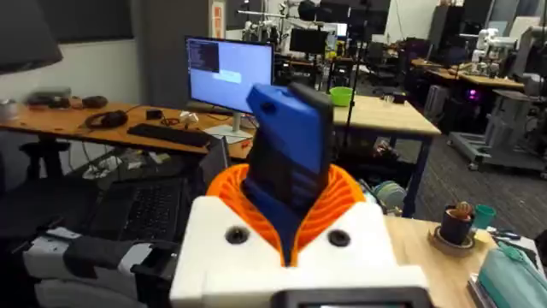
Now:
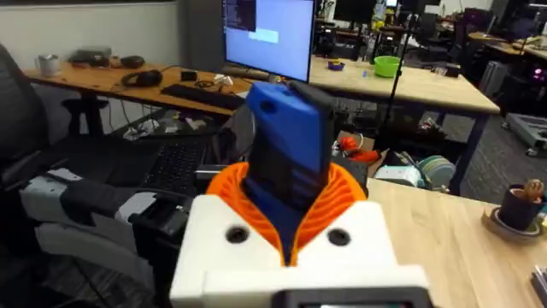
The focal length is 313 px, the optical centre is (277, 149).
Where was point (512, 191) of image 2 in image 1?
[448, 211]
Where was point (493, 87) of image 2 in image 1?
[436, 109]
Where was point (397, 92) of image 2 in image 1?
[352, 121]
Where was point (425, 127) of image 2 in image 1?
[379, 149]
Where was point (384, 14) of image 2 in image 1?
[335, 45]
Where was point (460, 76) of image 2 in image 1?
[406, 102]
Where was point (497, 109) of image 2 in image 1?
[438, 132]
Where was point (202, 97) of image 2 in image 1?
[169, 136]
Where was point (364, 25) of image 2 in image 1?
[318, 55]
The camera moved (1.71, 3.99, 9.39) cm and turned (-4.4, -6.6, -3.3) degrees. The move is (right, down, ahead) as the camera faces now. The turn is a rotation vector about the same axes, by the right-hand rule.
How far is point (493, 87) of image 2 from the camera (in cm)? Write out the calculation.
In image 1: (436, 109)
Lens distortion: small
Corrected for the turn = (436, 109) rotated by (4.4, 6.6, 3.3) degrees = (490, 92)
Disparity in y = 92 - 87 = 5 px, too small to triangulate
Depth by eye: about 448.5 cm
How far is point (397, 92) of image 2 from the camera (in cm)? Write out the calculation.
In image 1: (352, 121)
Lens distortion: small
Corrected for the turn = (352, 121) rotated by (4.4, 6.6, 3.3) degrees = (395, 101)
Disparity in y = 101 - 92 = 9 px, too small to triangulate
Depth by eye: about 214.2 cm
